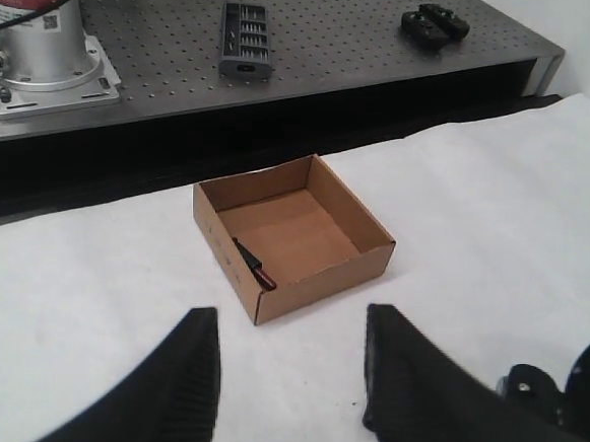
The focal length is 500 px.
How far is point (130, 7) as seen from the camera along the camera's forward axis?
72.6cm

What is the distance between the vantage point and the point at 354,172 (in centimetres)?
62.2

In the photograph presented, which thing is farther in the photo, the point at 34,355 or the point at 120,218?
the point at 120,218

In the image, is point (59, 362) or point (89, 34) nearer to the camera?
point (59, 362)

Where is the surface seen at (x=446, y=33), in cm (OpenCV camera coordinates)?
(24.1, -29.9, 80.2)

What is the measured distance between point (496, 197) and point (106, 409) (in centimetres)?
61.9

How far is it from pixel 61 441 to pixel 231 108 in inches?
21.76

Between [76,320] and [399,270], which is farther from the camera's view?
[399,270]

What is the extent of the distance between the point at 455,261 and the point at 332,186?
0.502 ft

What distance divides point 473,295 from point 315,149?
279 mm

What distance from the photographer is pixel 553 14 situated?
0.850 meters

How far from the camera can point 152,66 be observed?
62.1 cm

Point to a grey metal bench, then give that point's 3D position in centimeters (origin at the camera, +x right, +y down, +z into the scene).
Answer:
(316,45), at (3.1, -25.9, 73.2)

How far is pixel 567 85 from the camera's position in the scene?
0.863 m

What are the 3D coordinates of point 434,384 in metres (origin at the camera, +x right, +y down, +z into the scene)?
(0.022, 0.026, 0.082)

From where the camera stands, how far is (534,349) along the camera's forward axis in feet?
1.560

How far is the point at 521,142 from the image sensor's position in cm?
72.3

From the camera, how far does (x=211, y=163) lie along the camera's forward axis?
0.618m
